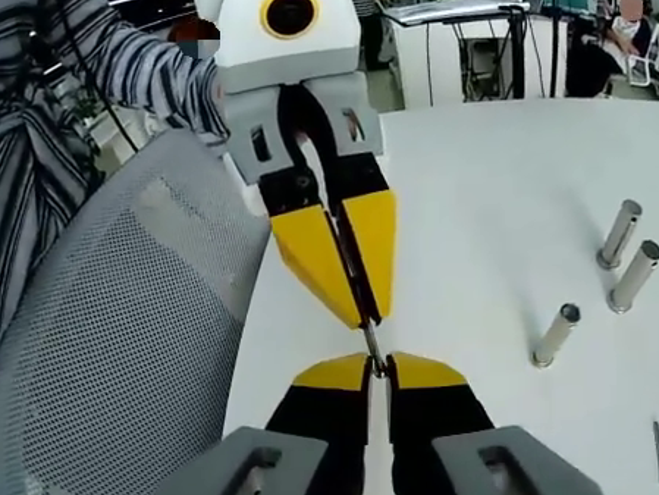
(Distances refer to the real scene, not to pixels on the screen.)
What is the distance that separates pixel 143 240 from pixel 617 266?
1.374 ft

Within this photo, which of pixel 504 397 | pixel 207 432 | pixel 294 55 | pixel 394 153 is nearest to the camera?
pixel 294 55

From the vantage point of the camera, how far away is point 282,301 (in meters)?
0.272

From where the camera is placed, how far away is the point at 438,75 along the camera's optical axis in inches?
67.32

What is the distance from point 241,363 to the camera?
0.780ft

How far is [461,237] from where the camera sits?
268 millimetres

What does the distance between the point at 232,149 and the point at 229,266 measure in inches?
7.65

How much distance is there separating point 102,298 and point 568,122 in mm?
629

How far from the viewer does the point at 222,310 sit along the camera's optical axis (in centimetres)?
28.5

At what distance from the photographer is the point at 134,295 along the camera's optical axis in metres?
0.222

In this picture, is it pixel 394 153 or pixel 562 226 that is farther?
pixel 394 153

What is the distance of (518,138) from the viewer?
1.160 ft

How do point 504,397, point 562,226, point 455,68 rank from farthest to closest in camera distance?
point 455,68 > point 562,226 > point 504,397

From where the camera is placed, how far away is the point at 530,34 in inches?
48.32

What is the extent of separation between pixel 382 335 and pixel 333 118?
15.8 cm

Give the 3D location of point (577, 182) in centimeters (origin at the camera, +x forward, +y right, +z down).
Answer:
(26.8, 28.3, -6.8)

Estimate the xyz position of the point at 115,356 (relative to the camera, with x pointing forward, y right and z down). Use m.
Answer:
(0.195, -0.173, 0.091)

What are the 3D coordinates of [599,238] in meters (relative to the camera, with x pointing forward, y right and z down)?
(0.213, 0.253, -0.001)

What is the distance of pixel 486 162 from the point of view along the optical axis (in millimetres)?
336

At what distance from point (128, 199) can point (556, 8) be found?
1903mm

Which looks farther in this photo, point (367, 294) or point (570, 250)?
point (570, 250)

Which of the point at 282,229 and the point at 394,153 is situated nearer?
the point at 282,229

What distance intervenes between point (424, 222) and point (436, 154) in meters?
0.130
